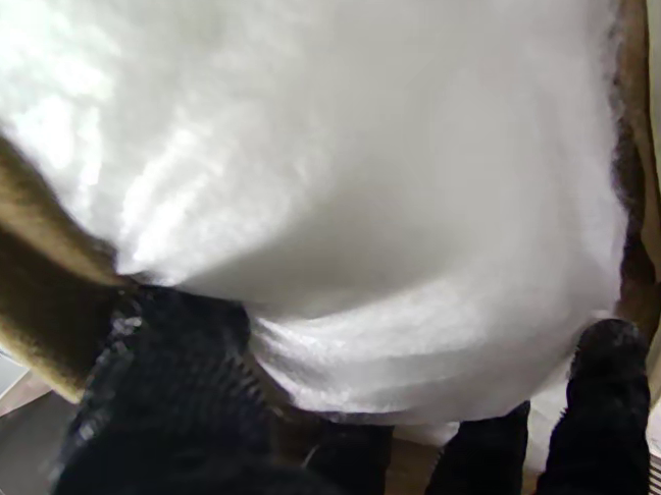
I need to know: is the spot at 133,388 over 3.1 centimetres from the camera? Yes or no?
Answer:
Yes.
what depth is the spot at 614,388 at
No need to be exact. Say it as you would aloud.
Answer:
Eleven centimetres.
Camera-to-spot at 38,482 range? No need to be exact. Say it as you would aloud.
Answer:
Ninety-two centimetres.
